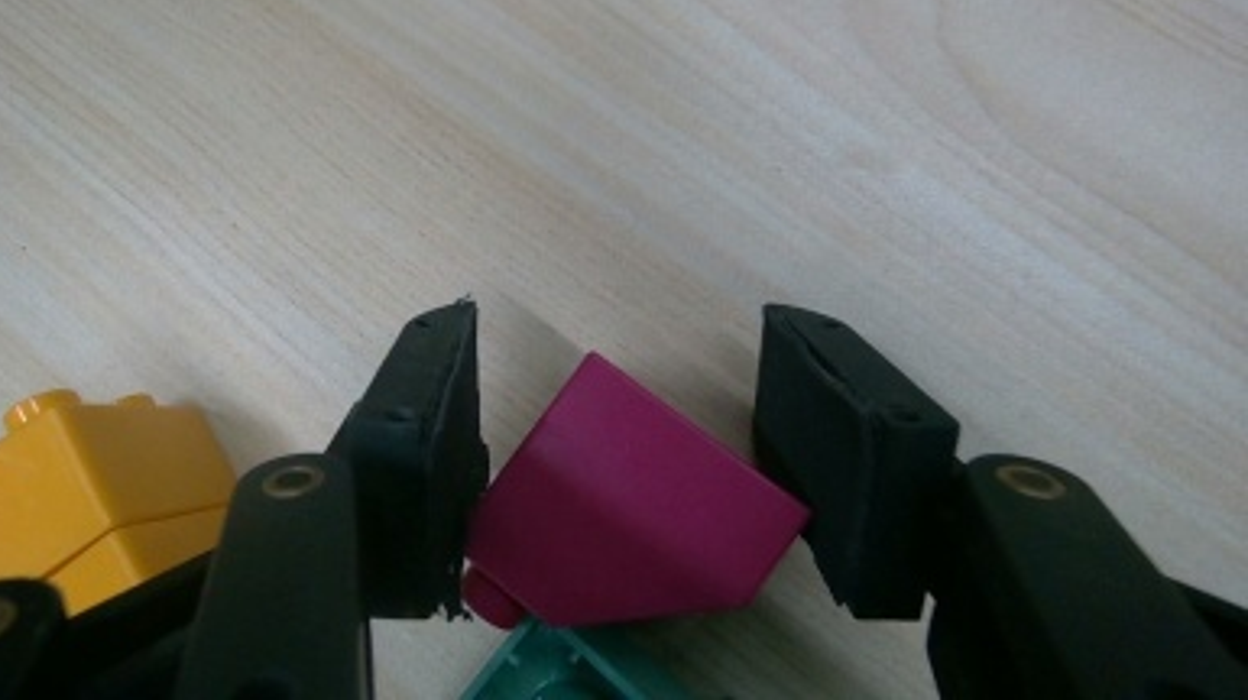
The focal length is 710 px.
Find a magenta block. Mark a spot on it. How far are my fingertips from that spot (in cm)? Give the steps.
Where the fingertips would meet: at (615, 351), depth ≈ 11.2 cm
Magenta block: at (636, 507), depth ≈ 7.7 cm
Ahead = object depth − fingertip depth = 7.7 − 11.2 = -3.5 cm
Right of the fingertips ≈ 0.0 cm
Down from the fingertips ≈ 1.5 cm
Straight-line distance = √(ahead² + right² + down²) = √((-3.5)² + 0.0² + 1.5²) = 3.8 cm
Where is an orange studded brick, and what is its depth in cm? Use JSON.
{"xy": [63, 490], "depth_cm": 9.1}
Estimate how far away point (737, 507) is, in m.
0.077
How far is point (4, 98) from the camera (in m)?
0.139
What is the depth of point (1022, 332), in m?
0.110
